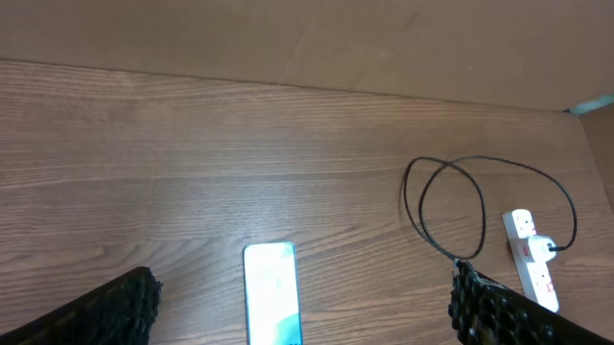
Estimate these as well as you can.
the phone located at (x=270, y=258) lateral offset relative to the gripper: 6cm left
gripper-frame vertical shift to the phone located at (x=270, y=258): 24cm down
